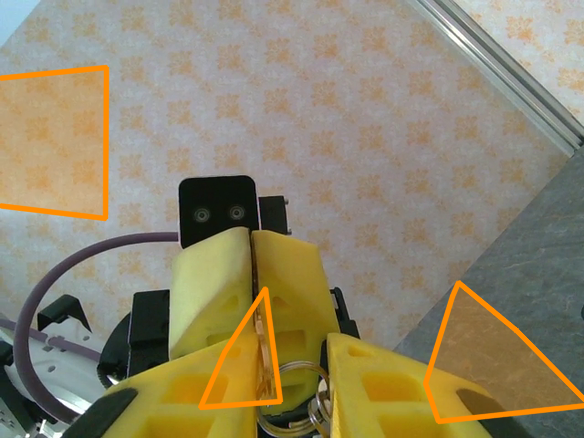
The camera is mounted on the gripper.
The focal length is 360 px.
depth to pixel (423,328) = 60.3 centimeters
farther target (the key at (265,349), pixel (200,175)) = Pixel (200,175)
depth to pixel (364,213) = 69.5 centimeters
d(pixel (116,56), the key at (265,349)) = 76.4 centimeters
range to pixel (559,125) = 66.4 centimeters
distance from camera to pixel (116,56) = 68.1 centimeters
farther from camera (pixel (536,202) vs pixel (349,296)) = Pixel (349,296)
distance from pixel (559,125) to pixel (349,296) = 51.2 centimeters
